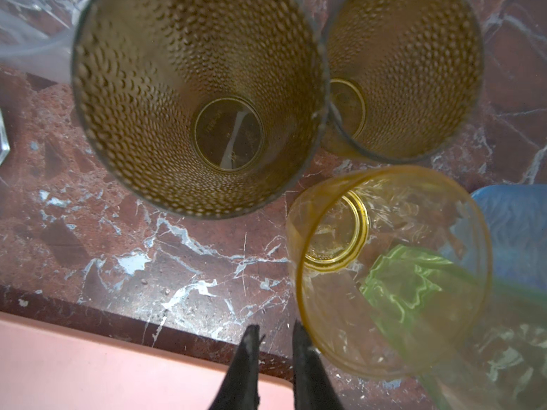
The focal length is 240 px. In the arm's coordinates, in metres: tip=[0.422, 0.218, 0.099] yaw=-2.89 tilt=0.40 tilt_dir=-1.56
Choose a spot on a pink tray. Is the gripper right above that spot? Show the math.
Pink tray: at (17, 363)
Where the gripper would land: (258, 261)
Gap right in the image ≈ -0.168 m
Gap up in the image ≈ -0.062 m
Image right, in the arm's axes = (cos(yaw), sin(yaw)) = (cos(-2.89), sin(-2.89)) = (-0.969, -0.249)
Image up, in the arm's axes = (-sin(yaw), cos(yaw)) = (0.249, -0.969)
Move = gap right · image right + gap up · image up = -0.168 · (-0.969, -0.249) + (-0.062) · (0.249, -0.969) = (0.147, 0.102) m
Target = tip + move = (0.422, 0.218) + (0.147, 0.102) = (0.569, 0.320) m
Length of the move = √(0.147² + 0.102²) = 0.179 m
Lined up (within 0.02 m)? 0.179 ≥ 0.02, so no
